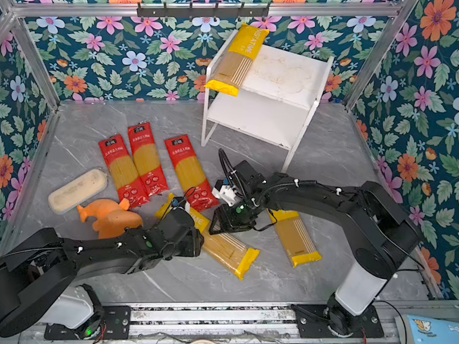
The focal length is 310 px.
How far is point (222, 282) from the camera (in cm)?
82.1
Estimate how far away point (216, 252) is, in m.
0.852
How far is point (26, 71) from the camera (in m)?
1.091
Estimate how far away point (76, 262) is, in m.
0.475
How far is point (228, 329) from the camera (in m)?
0.750
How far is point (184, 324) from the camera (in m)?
0.768
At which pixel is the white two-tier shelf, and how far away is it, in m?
(280, 91), 0.800 m
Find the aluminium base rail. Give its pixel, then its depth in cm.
(174, 315), 77.0 cm
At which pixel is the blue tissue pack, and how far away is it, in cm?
(439, 343), 68.2 cm
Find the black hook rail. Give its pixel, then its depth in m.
(217, 12), 0.942 m
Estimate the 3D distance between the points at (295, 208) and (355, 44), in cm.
72.7
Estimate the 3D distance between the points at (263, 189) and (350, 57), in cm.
73.2
